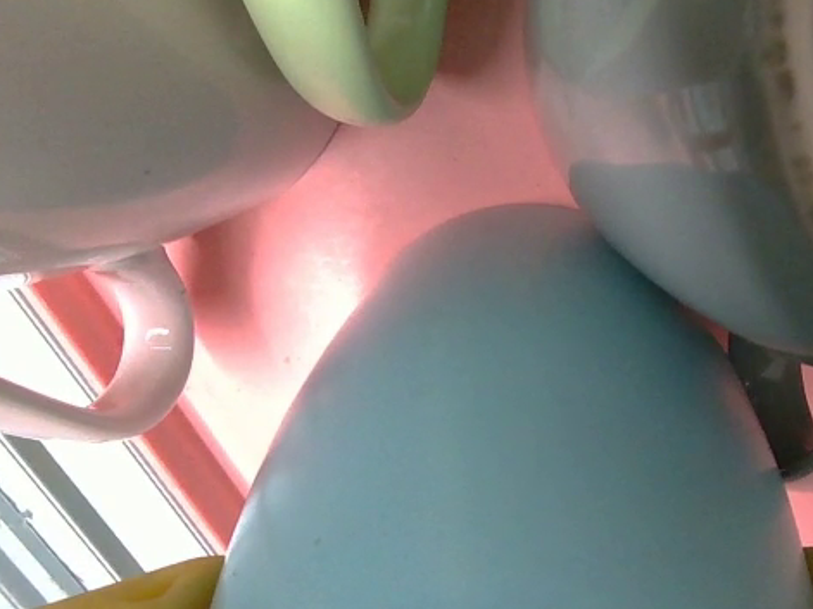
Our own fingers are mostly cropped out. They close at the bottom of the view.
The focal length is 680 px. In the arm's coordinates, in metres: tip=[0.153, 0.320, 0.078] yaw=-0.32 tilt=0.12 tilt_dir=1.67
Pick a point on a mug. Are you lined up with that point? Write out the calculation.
Mug: pixel (128, 113)
Where the gripper would land: (524, 393)
Offset right in the picture ≈ -0.041 m
Offset up in the picture ≈ 0.063 m
Picture right, in the arm's axes = (cos(yaw), sin(yaw)) = (cos(-0.32), sin(-0.32)) = (0.949, -0.315)
Picture up, in the arm's axes = (-sin(yaw), cos(yaw)) = (0.315, 0.949)
Move = offset right × picture right + offset up × picture up = -0.041 × (0.949, -0.315) + 0.063 × (0.315, 0.949) = (-0.019, 0.073) m
Goal = tip + move = (0.153, 0.320) + (-0.019, 0.073) = (0.134, 0.393) m
Length of the move = √((-0.019)² + 0.073²) = 0.075 m
Lined up (within 0.02 m)? 0.075 ≥ 0.02, so no
